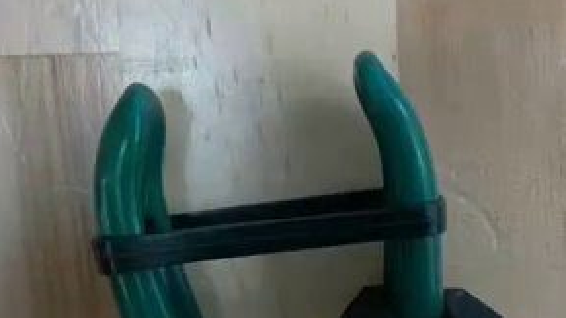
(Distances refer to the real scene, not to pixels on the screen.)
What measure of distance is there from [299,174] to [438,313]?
0.032 m

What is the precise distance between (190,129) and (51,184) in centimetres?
2.4

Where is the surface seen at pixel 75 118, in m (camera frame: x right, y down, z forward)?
(-0.032, -0.006, 0.106)

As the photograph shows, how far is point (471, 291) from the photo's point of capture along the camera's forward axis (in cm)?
10.6

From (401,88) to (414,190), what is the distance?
16 millimetres

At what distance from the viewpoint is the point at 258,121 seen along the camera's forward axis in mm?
105

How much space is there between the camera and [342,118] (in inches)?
4.11

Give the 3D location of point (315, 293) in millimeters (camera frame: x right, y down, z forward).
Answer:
(6, 23, 107)

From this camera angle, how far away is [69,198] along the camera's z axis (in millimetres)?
107

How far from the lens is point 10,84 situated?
0.106m

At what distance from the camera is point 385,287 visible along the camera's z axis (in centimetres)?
10.2

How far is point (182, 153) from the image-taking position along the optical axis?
0.106m

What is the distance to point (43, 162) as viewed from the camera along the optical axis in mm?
107

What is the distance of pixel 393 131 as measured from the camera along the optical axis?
0.096 meters

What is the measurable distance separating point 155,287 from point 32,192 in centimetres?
2.6

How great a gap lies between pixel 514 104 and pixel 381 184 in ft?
0.085

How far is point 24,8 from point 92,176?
27mm

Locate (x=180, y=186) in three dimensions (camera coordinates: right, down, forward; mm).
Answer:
(-16, 5, 106)
